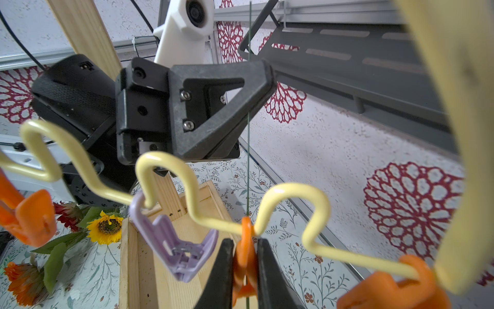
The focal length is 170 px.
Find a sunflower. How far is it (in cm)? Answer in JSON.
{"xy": [105, 228], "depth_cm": 44.0}
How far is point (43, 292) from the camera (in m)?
0.36
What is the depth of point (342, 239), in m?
0.42
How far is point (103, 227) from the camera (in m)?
0.44
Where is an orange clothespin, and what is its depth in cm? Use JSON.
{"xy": [246, 256], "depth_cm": 7.7}
